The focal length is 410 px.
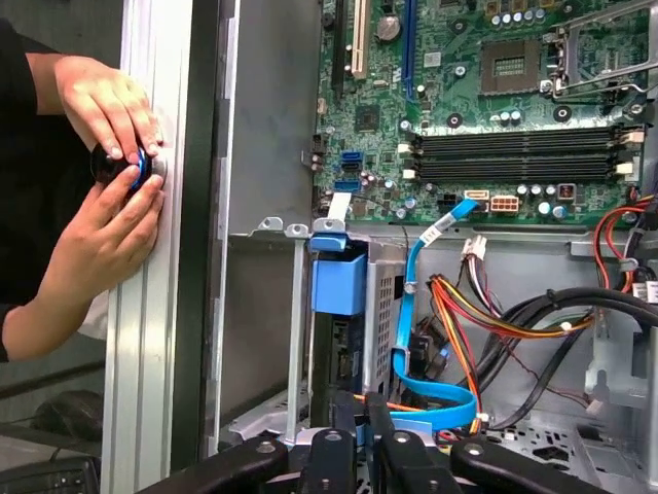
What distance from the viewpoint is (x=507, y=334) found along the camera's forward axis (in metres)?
0.250

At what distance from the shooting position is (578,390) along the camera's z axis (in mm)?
295

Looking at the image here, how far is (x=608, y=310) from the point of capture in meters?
0.242

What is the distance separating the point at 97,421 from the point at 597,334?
1.041 metres

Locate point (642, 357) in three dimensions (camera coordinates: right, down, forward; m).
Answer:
(0.183, 0.061, 0.234)

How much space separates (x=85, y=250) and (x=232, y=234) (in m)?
0.281

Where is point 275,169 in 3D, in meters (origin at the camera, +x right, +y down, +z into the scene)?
(-0.041, -0.064, 0.312)

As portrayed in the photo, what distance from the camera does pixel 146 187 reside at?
1.389 feet

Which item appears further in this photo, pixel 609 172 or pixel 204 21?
pixel 609 172

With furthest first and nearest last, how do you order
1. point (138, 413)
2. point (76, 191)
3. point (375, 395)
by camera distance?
point (76, 191), point (138, 413), point (375, 395)

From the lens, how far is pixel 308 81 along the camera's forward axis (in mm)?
356

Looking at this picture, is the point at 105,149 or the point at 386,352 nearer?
the point at 386,352

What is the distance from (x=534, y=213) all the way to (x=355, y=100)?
0.173m

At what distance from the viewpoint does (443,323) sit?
0.876 feet

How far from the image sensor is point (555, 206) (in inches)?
11.18

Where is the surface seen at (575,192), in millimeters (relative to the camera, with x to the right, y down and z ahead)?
(171, -41, 280)

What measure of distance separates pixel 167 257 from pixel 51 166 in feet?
1.118

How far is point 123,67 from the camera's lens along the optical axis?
48.0 cm

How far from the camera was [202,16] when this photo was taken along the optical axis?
0.718ft

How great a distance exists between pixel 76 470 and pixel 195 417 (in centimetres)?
57.7

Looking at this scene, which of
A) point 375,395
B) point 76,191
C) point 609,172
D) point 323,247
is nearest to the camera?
point 375,395

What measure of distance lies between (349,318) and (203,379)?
0.086 meters

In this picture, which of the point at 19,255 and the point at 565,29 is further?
the point at 19,255
